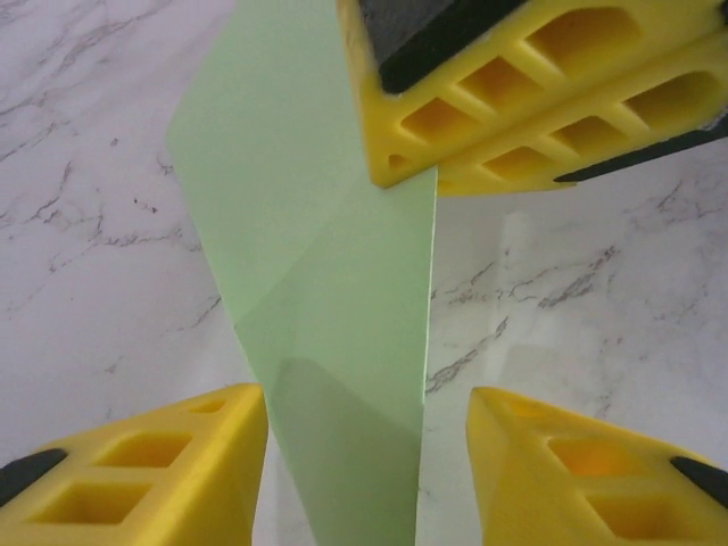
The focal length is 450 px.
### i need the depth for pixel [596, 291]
About 12.8 cm.

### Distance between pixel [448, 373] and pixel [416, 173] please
About 6.4 cm.

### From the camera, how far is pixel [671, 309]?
About 12.3 cm.

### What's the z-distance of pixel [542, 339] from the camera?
About 12.5 cm.

